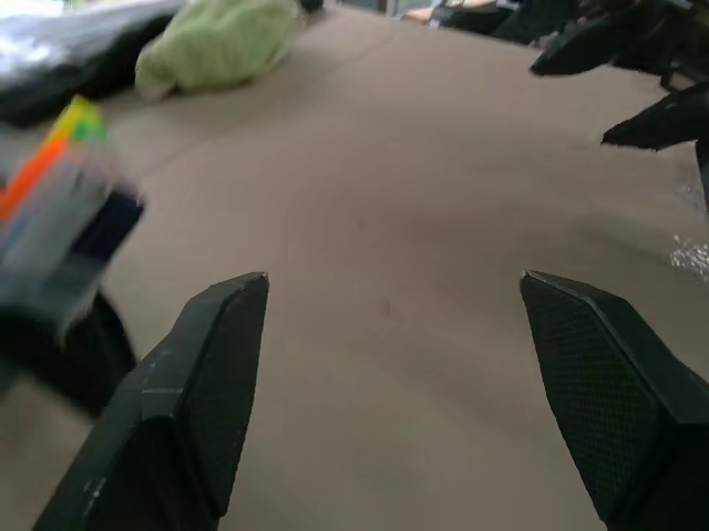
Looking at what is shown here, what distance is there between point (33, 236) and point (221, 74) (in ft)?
1.049

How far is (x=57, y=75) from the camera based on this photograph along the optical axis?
13.22 inches

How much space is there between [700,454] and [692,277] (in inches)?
9.46

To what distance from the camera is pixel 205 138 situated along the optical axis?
34.0cm

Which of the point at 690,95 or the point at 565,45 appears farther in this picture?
the point at 565,45

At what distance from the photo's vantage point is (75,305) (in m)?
0.111

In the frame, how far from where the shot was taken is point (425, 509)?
131 mm

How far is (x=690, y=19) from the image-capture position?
0.222 m

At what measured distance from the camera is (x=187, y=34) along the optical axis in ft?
1.244

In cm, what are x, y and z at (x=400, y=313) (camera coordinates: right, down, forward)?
(2.2, 2.2, 20.8)

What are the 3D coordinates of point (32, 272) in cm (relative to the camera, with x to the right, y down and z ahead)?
(-7.9, 0.1, 10.6)

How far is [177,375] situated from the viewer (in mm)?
61

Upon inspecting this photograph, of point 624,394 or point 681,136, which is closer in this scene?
point 624,394

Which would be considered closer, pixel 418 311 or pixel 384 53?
pixel 418 311

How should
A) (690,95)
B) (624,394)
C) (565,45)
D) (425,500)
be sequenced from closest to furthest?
(624,394), (425,500), (690,95), (565,45)

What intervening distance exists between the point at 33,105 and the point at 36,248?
0.278 m

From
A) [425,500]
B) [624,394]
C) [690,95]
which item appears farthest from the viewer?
[690,95]

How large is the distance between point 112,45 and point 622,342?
452mm

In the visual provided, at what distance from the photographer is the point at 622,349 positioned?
0.066 metres

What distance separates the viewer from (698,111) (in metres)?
0.195

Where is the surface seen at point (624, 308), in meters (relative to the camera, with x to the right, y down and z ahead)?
(0.046, 0.007, 0.074)
